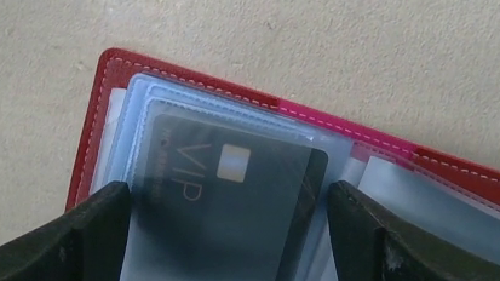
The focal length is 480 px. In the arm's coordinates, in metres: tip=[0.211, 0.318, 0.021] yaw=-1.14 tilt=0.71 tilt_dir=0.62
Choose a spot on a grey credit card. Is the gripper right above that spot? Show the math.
Grey credit card: pixel (225, 195)
Where the gripper would land: (228, 192)
Gap right in the image ≈ 0.000 m
Gap up in the image ≈ 0.000 m
Image right, in the arm's axes = (cos(yaw), sin(yaw)) = (cos(-1.14), sin(-1.14)) = (0.418, -0.909)
Image up, in the arm's axes = (-sin(yaw), cos(yaw)) = (0.909, 0.418)
Move = gap right · image right + gap up · image up = 0.000 · (0.418, -0.909) + 0.000 · (0.909, 0.418) = (0.000, 0.000) m
Target = tip + move = (0.211, 0.318) + (0.000, 0.000) = (0.211, 0.318) m
Distance to move = √(0.000² + 0.000²) = 0.000 m
Lined up (within 0.02 m)? 0.000 < 0.02, so yes
